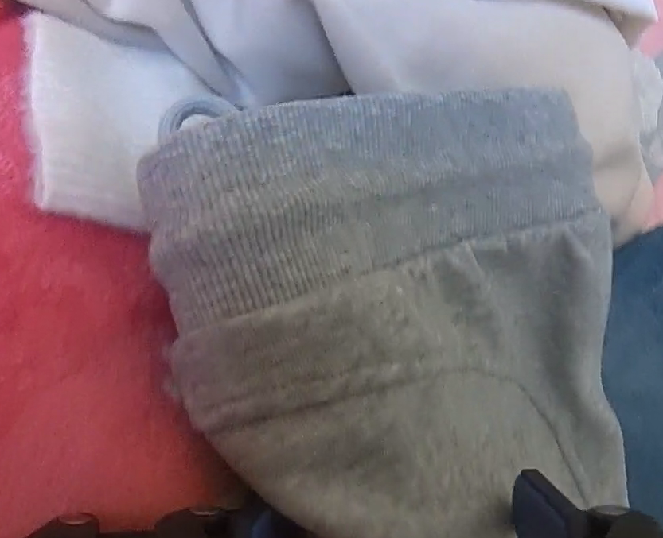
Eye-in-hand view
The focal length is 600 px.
**How far off is pixel (13, 399) from pixel (248, 448)? Measure in mm. No need to be exact.**
52 mm.

**Please determine whether pixel (13, 399) is closer to the camera than pixel (445, 59). Answer yes or no.**
Yes.

**Are the camera and pixel (654, 61) separated by more than 1000 mm? Answer yes or no.**
No.

**i need the depth for pixel (248, 448)
Measure in mm. No need to be exact.**
118 mm.

**depth from camera for pixel (208, 81)
Measure in mm. No need to be exact.**
222 mm.

**How much farther into the scene does pixel (85, 214) lie than pixel (148, 171)? Measure in mm. No need to be exact.**
27 mm.

**how far between pixel (208, 81) and pixel (148, 171)
Measure in mm. No need to be exact.**
109 mm.

